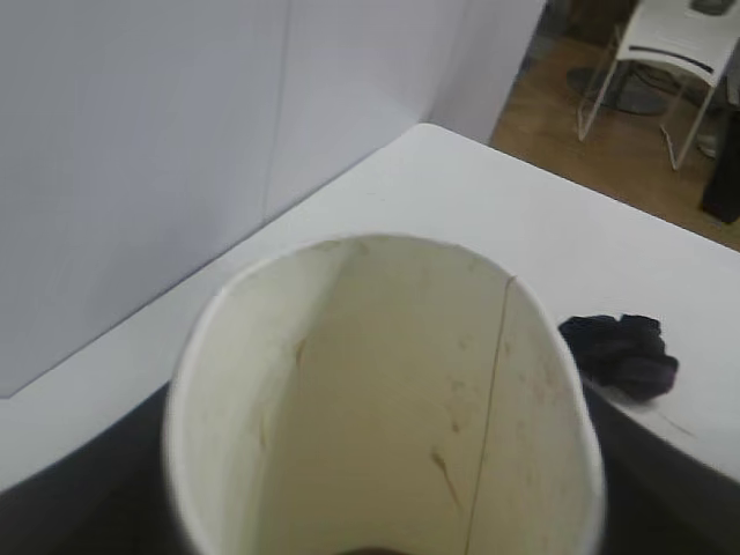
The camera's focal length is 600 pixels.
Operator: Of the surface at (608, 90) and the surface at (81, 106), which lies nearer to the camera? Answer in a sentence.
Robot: Depth-wise, of the surface at (608, 90) and the surface at (81, 106), the nearer is the surface at (81, 106).
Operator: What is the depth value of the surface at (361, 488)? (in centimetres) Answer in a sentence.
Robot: Measured from the camera, the surface at (361, 488) is 15.0 cm away.
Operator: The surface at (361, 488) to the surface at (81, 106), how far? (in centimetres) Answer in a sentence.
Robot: A straight line from the surface at (361, 488) to the surface at (81, 106) would be 31.7 cm long.
